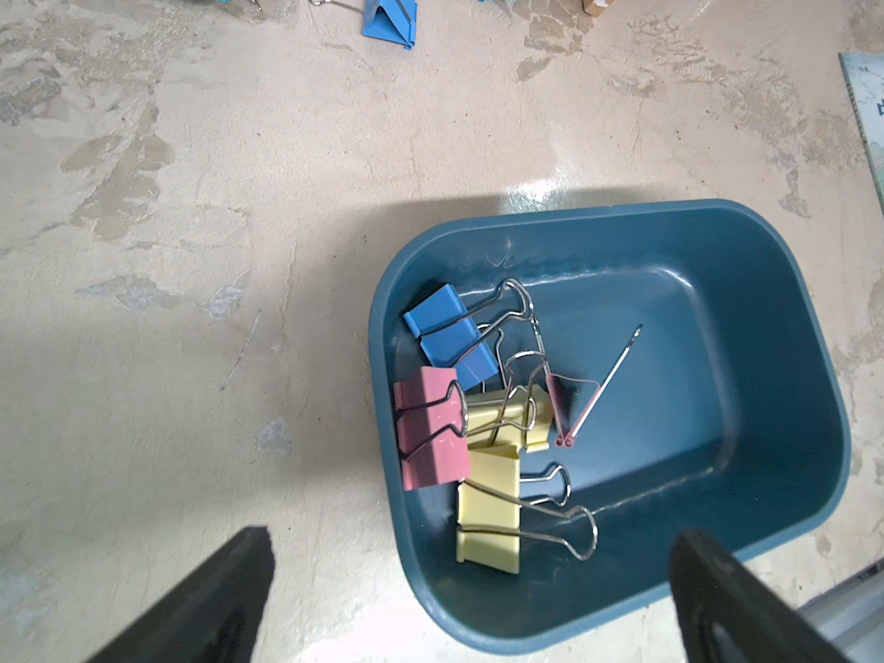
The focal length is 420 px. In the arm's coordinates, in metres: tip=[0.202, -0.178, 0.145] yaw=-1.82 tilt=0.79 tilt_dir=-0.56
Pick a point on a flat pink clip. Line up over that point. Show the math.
Flat pink clip: pixel (432, 429)
Spot straight below the gripper: (410, 493)
Offset right in the image: about 0.008 m
Offset up in the image: about 0.026 m
Image right, in the arm's axes = (cos(yaw), sin(yaw)) = (cos(-1.82), sin(-1.82)) = (-0.247, -0.969)
Image up, in the arm's axes = (-sin(yaw), cos(yaw)) = (0.969, -0.247)
Move = offset right * image right + offset up * image up = 0.008 * (-0.247, -0.969) + 0.026 * (0.969, -0.247) = (0.023, -0.014) m
Target = tip + move = (0.202, -0.178) + (0.023, -0.014) = (0.225, -0.192) m
Length of the move = sqrt(0.023^2 + (-0.014)^2) = 0.027 m
Already lined up (within 0.02 m)? 0.027 >= 0.02, so no
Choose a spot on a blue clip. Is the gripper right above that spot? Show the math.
Blue clip: pixel (451, 334)
Spot straight below the gripper: (410, 493)
Offset right in the image: about 0.018 m
Offset up in the image: about 0.070 m
Image right, in the arm's axes = (cos(yaw), sin(yaw)) = (cos(-1.82), sin(-1.82)) = (-0.247, -0.969)
Image up, in the arm's axes = (-sin(yaw), cos(yaw)) = (0.969, -0.247)
Move = offset right * image right + offset up * image up = 0.018 * (-0.247, -0.969) + 0.070 * (0.969, -0.247) = (0.063, -0.035) m
Target = tip + move = (0.202, -0.178) + (0.063, -0.035) = (0.265, -0.213) m
Length of the move = sqrt(0.063^2 + (-0.035)^2) = 0.072 m
Lined up (within 0.02 m)? 0.072 >= 0.02, so no
